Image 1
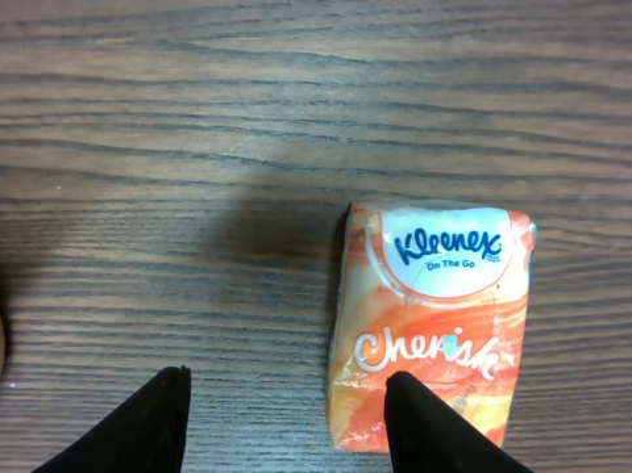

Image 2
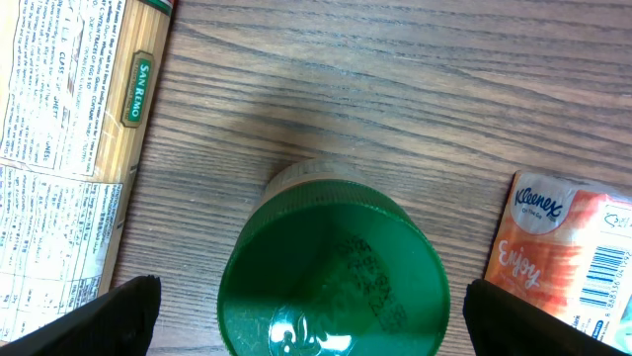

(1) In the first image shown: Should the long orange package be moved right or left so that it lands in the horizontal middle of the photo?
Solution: Left
